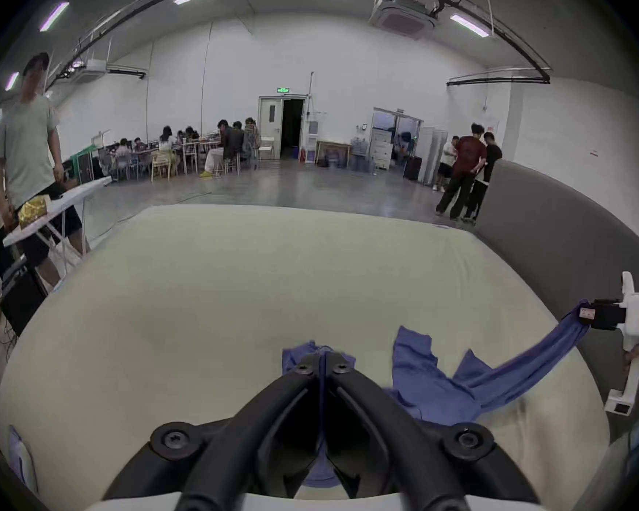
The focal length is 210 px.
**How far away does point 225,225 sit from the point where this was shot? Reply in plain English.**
The camera is separated from point 225,225 by 2.6 ft.

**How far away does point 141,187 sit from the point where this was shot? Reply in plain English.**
The camera is separated from point 141,187 by 10.6 ft.

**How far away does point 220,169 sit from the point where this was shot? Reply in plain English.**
The camera is separated from point 220,169 by 13.0 ft.

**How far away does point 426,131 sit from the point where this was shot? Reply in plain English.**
The camera is separated from point 426,131 by 17.1 ft.

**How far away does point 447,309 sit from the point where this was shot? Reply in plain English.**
The camera is separated from point 447,309 by 1.7 ft.

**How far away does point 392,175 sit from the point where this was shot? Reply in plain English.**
The camera is separated from point 392,175 by 19.9 ft.

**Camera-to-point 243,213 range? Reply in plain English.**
Point 243,213 has a depth from the camera of 3.0 ft.

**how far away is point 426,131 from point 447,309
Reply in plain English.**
Point 447,309 and point 426,131 sit about 22.6 ft from each other.

